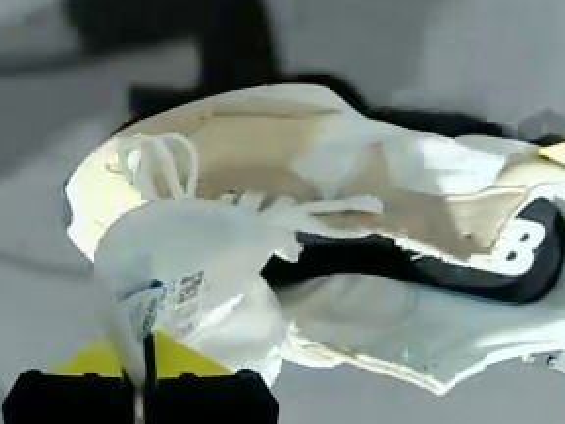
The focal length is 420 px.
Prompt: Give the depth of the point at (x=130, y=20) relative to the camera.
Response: It's 20.4 centimetres away.

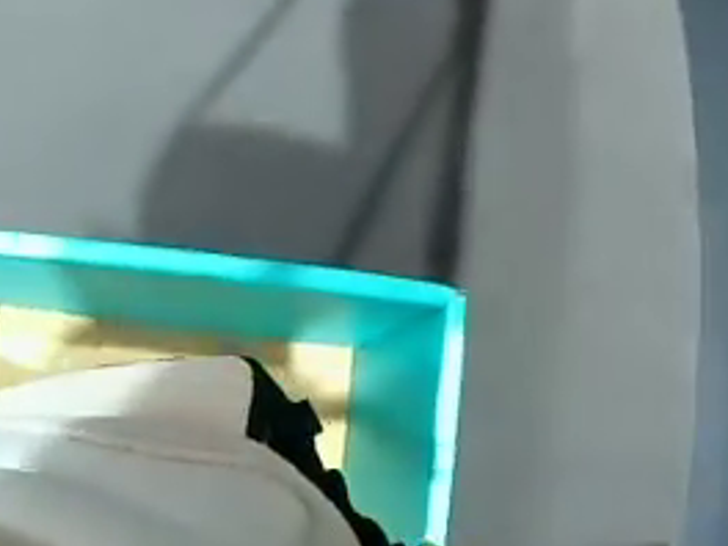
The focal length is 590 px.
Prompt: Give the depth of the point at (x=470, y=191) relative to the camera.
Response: It's 38.0 centimetres away.

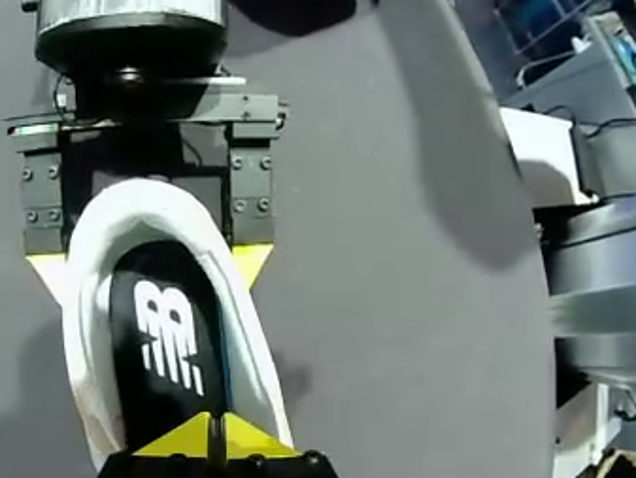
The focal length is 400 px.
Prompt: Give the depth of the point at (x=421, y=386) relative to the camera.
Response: It's 27.8 centimetres away.

